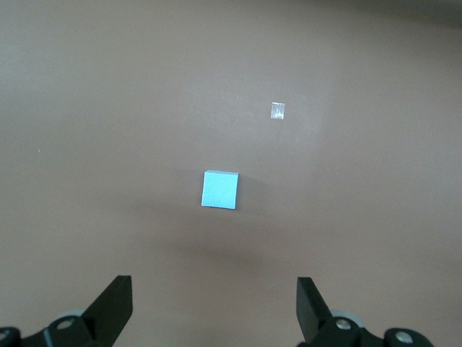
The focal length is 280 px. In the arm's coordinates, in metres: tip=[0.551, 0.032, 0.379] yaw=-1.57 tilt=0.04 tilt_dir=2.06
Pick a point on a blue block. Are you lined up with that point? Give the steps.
Blue block: pixel (220, 190)
Where the gripper would land: (233, 192)
Gap right in the picture ≈ -0.023 m
Gap up in the picture ≈ 0.004 m
Picture right, in the arm's axes = (cos(yaw), sin(yaw)) = (cos(-1.57), sin(-1.57)) = (0.001, -1.000)
Picture up, in the arm's axes = (-sin(yaw), cos(yaw)) = (1.000, 0.001)
Move = gap right × picture right + gap up × picture up = -0.023 × (0.001, -1.000) + 0.004 × (1.000, 0.001) = (0.004, 0.023) m
Target = tip + move = (0.551, 0.032) + (0.004, 0.023) = (0.555, 0.055) m
Distance to move = √(0.004² + 0.023²) = 0.023 m
Lined up (within 0.02 m)? 0.023 ≥ 0.02, so no
